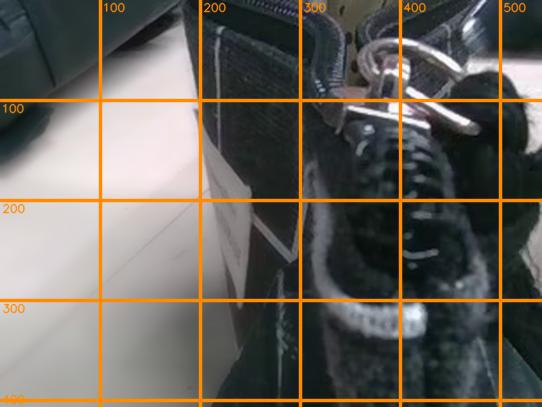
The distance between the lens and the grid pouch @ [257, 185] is 6 inches.
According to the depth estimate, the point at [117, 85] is 20 inches from the camera.
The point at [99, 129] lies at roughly 18 inches from the camera.
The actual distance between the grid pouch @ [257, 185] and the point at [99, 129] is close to 13 inches.
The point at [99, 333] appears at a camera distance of 10 inches.
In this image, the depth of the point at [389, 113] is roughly 3 inches.
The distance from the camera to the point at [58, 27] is 17 inches.
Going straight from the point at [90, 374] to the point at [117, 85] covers 13 inches.
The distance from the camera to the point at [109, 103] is 19 inches.
